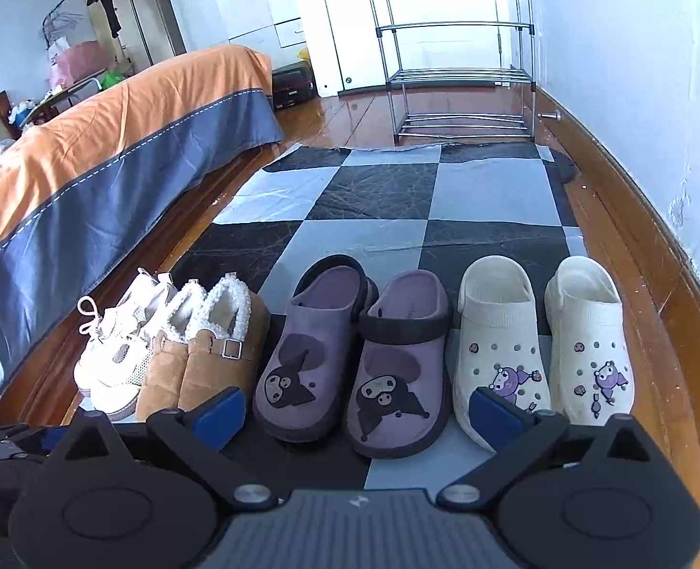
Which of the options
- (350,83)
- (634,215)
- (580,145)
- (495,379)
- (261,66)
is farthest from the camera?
(350,83)

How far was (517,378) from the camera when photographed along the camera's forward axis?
11.37 inches

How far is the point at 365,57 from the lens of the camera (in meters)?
1.528

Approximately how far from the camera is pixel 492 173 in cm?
79.5

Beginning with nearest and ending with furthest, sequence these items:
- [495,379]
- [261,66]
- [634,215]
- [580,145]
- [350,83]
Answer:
1. [495,379]
2. [634,215]
3. [580,145]
4. [261,66]
5. [350,83]

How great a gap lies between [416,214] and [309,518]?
27.82 inches

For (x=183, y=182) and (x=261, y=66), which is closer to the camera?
(x=183, y=182)

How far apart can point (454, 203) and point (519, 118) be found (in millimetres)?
595

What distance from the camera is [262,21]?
1.787 metres

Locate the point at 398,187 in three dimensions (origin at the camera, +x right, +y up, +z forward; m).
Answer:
(0.113, 0.231, 0.818)

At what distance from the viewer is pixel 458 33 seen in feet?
4.380

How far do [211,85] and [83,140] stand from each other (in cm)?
46.3

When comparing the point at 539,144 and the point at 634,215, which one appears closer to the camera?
the point at 634,215

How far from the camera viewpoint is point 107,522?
0.040m

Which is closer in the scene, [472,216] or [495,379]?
[495,379]

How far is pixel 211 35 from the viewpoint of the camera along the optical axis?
5.981ft

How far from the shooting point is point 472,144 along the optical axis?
3.034 ft

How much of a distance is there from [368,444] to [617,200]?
67.5 cm

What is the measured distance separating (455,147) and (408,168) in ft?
0.613

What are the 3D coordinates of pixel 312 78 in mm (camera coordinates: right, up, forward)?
(-202, 1101, 1660)

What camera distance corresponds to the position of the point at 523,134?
35.95 inches

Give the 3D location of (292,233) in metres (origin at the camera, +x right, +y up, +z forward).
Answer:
(-0.122, 0.108, 0.742)

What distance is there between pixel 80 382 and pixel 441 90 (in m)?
1.690
